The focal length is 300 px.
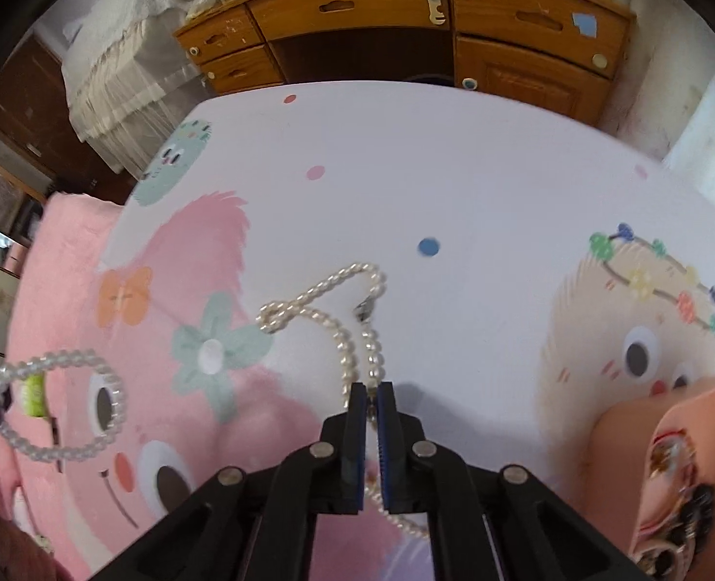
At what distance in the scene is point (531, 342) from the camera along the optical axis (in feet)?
0.384

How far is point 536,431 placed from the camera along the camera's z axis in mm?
103

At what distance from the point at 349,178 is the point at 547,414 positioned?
16.7 cm

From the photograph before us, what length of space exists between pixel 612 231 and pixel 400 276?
12.9cm

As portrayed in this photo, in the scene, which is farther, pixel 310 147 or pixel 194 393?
pixel 310 147

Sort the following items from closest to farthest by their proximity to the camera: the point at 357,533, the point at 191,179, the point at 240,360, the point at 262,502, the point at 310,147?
the point at 262,502 → the point at 357,533 → the point at 240,360 → the point at 310,147 → the point at 191,179

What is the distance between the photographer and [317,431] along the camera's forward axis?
128 millimetres

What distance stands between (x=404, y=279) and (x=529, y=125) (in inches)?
5.77

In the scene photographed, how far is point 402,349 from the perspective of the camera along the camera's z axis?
0.431 ft

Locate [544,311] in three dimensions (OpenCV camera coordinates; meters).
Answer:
(0.088, 0.009, 0.120)

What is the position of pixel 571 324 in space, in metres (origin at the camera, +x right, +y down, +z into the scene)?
(0.102, 0.014, 0.114)

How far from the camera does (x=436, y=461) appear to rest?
0.070m

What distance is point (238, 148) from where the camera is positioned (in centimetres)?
21.6

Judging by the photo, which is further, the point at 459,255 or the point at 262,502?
the point at 459,255

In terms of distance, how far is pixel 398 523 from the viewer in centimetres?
10.4

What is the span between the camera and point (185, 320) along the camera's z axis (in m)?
0.171

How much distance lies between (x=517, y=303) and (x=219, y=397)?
0.164 m

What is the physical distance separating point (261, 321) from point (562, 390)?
15.6cm

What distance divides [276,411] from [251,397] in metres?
0.017

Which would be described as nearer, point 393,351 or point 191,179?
point 393,351

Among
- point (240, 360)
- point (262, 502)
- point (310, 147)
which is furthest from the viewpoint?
point (310, 147)

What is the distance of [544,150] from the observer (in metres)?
0.147

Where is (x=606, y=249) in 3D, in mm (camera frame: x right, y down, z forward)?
(135, -26, 119)
